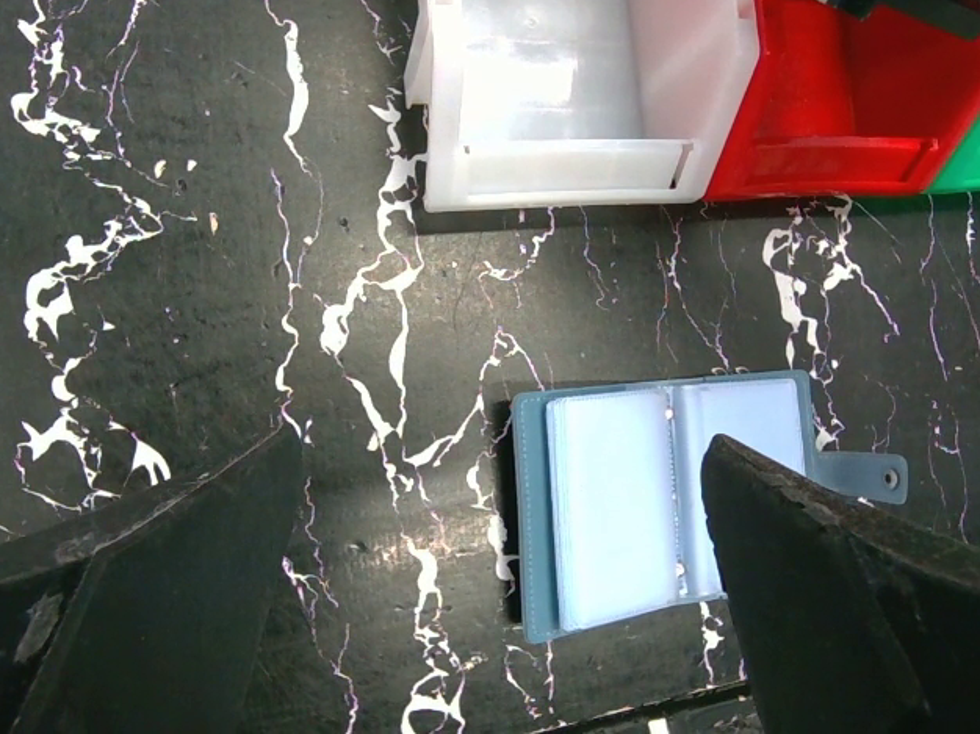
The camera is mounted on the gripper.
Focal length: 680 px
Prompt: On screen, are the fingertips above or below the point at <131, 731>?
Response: above

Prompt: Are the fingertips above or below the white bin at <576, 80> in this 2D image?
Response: below

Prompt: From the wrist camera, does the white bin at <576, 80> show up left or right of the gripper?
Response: right

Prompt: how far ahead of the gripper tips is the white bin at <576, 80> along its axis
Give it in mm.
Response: 216 mm

